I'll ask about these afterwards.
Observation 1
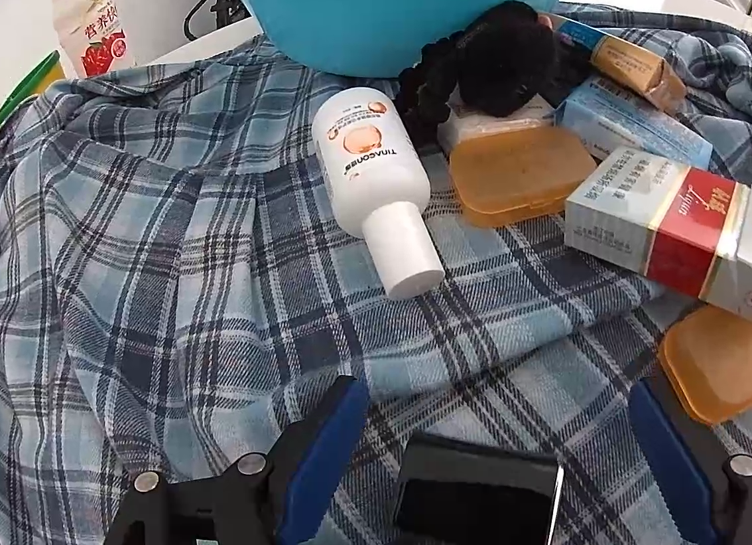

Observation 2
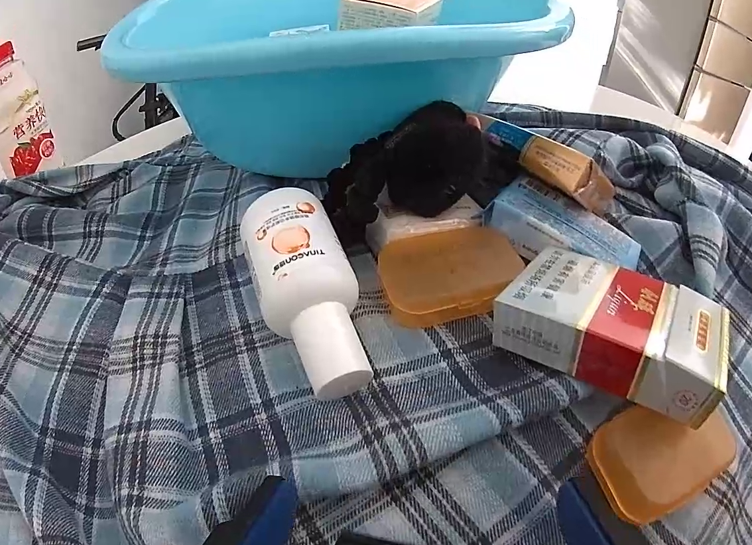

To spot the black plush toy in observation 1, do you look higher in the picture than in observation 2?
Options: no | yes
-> yes
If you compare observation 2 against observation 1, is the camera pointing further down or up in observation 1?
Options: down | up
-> down
